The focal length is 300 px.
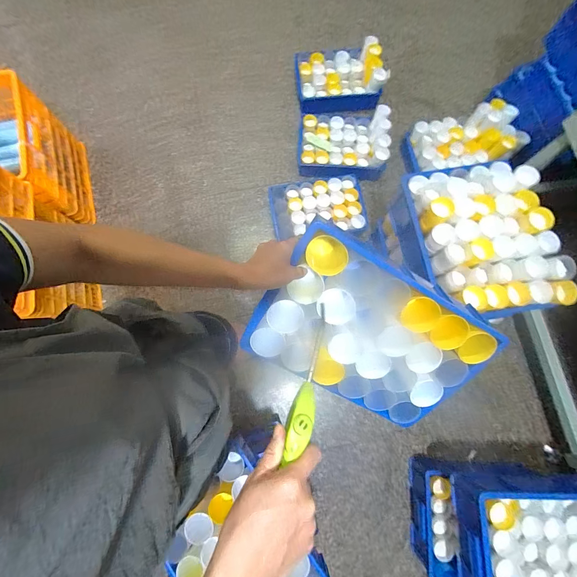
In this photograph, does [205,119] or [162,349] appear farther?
[205,119]

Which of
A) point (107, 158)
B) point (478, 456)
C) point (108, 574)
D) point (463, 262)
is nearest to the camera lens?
point (108, 574)

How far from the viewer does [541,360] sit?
1218mm

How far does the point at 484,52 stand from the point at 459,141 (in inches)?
23.30

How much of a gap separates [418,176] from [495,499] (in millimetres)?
910

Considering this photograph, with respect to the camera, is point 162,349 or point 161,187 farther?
point 161,187

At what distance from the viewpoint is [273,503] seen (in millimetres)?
258

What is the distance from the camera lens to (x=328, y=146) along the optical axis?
1.357m

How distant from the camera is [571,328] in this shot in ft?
4.334

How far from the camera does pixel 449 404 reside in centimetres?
125.1

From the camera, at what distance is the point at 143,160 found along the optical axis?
1.414 metres

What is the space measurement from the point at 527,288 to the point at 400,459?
31.18 inches

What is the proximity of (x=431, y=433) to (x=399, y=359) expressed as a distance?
87.5 cm

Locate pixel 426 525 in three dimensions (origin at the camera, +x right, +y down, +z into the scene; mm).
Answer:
(461, 793, 1006)

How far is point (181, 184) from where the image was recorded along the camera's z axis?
1.396 meters

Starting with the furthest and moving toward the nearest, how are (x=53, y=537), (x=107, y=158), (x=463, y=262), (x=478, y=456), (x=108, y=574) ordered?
(x=107, y=158) > (x=478, y=456) > (x=463, y=262) > (x=108, y=574) > (x=53, y=537)

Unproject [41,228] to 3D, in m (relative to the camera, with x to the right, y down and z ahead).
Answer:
(-0.240, -0.058, 0.293)

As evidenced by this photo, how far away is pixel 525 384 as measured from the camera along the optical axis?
1.229 metres

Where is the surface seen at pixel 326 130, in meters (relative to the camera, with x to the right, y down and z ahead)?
(0.174, -0.724, 1.386)

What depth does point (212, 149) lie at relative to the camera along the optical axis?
144.1 cm

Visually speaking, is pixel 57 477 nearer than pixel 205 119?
Yes

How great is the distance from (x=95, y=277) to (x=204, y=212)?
43.06 inches
